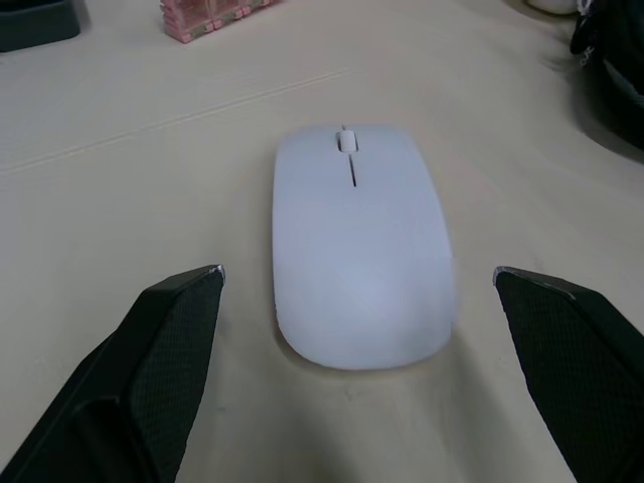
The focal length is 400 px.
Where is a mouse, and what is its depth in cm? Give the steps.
Pixel: (356, 248)
Edges: (271, 250), (449, 244)
Apparent span = sqrt((449 - 271)^2 + (250 - 244)^2) = 178 px
True span ≈ 5.4 cm
Distance = focal length * true span / apparent span = 400 * 5.4 / 178 = 12.1 cm
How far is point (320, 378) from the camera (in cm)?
11.2
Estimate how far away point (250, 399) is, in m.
0.107
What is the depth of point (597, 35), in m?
0.197
